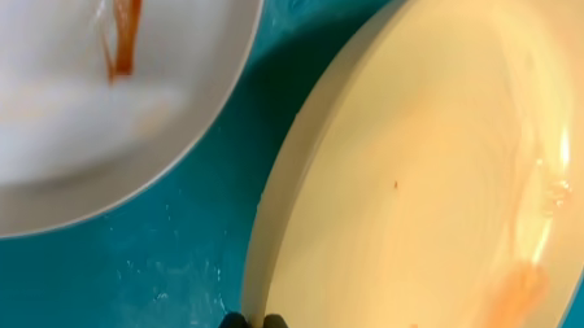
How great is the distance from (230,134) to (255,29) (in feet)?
0.15

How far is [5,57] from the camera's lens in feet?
0.45

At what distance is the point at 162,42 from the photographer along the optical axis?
14.7 cm

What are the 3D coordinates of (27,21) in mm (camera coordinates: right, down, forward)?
(-89, -48, 135)

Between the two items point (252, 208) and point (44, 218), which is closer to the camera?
point (44, 218)

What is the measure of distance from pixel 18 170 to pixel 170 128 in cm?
5.8

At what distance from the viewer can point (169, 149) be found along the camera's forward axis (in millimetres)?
147

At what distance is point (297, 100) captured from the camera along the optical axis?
0.564 ft

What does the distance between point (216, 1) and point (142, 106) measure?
4.5 centimetres

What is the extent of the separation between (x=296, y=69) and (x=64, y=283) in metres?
0.13

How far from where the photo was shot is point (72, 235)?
0.16 metres

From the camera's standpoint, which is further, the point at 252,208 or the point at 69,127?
the point at 252,208

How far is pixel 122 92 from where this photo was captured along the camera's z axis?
5.83 inches

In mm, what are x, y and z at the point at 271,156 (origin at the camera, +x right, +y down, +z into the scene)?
(-9, -3, 174)

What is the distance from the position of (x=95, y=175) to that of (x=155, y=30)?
57mm

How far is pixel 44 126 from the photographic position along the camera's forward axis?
0.473ft

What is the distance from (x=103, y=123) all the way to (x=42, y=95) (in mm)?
22

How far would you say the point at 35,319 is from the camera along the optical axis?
0.536 ft

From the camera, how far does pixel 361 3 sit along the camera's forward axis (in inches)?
6.68

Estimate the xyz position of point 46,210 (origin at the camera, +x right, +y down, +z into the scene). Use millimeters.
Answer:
(-88, 17, 142)

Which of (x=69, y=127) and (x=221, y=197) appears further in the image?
(x=221, y=197)
